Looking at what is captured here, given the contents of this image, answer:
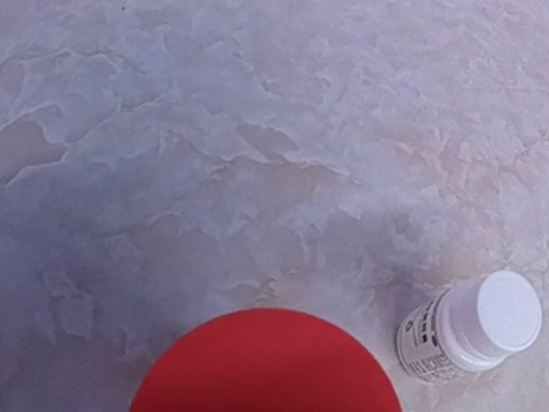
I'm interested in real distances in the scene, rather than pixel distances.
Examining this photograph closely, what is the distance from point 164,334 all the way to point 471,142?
0.188 metres

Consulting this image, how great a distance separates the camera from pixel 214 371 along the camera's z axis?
85 mm

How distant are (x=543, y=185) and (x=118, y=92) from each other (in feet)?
0.763

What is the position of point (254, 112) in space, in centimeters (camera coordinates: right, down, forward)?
(-0.9, -4.4, 24.3)

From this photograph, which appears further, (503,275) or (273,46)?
(273,46)

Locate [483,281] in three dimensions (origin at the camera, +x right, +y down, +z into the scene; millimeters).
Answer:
(70, 25, 164)

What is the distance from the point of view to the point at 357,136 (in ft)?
0.825

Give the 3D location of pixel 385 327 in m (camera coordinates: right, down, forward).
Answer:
(0.047, 0.050, 0.213)

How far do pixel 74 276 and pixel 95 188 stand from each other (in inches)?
1.55

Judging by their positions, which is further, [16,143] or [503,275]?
[16,143]

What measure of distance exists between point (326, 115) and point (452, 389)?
14.0 cm

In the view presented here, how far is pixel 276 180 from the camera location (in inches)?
9.05

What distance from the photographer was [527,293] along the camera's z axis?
0.544 ft

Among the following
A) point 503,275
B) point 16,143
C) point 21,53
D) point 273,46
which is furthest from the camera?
point 273,46

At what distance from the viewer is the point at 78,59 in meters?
0.234

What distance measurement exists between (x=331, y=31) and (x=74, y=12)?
0.457ft

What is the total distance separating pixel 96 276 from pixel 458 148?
19.1 cm

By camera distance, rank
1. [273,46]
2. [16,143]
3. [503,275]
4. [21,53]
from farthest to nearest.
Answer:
1. [273,46]
2. [21,53]
3. [16,143]
4. [503,275]

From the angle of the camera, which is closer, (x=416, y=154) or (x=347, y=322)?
(x=347, y=322)

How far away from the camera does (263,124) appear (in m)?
0.241

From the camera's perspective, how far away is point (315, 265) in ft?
0.711

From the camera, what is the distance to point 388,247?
22.9cm

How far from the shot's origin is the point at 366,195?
238 mm
